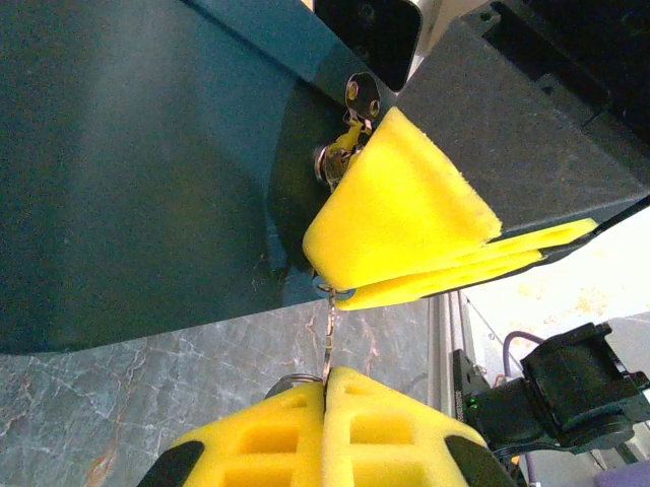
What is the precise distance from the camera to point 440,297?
57.1 cm

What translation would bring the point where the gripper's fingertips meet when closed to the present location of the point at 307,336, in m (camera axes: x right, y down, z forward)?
(-0.010, 0.028, 0.178)

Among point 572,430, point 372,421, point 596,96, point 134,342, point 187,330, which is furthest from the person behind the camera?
point 572,430

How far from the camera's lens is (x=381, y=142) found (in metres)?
0.09

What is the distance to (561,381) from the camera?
334 mm

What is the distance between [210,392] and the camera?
0.19 metres

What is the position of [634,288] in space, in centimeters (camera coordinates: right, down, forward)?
(47.2, 6.6, 59.4)

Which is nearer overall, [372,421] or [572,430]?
[372,421]

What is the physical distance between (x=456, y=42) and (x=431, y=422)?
8.2cm

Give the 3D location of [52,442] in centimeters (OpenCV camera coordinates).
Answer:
(-8.8, 6.5, 13.0)

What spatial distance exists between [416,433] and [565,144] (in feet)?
0.22

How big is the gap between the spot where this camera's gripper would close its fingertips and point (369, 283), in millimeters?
28

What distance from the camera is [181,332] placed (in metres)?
0.19

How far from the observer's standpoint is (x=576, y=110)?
0.09 meters

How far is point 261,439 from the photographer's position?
73 mm

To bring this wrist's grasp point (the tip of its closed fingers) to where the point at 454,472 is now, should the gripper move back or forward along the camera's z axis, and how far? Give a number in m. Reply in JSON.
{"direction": "back", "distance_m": 0.039}

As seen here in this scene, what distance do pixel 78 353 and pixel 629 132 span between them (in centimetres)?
18.6

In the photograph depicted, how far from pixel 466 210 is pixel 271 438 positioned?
5.7 cm

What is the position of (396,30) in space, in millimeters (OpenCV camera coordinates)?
(28, -78, 145)

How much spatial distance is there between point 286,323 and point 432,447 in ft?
0.68

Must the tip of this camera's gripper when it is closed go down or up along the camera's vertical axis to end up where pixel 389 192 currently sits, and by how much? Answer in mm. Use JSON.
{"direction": "up", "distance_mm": 46}

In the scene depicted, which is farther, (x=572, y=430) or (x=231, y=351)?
(x=572, y=430)

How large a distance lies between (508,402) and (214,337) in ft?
0.98

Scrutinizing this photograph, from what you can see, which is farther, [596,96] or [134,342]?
[134,342]

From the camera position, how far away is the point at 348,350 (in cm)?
30.2

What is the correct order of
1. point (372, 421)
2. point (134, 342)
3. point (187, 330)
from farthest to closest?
1. point (187, 330)
2. point (134, 342)
3. point (372, 421)

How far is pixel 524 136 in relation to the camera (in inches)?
3.36
